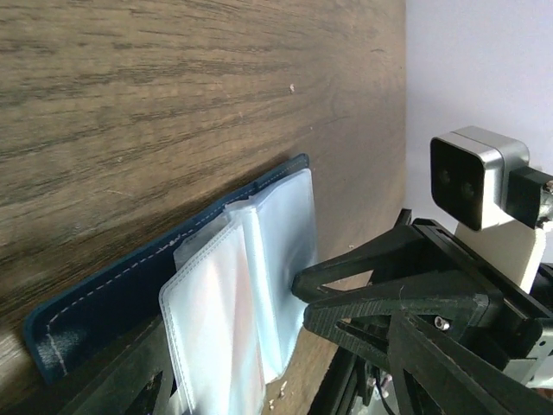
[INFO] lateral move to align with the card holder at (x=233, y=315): left 2 centimeters
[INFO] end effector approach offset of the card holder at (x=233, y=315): 3 centimeters
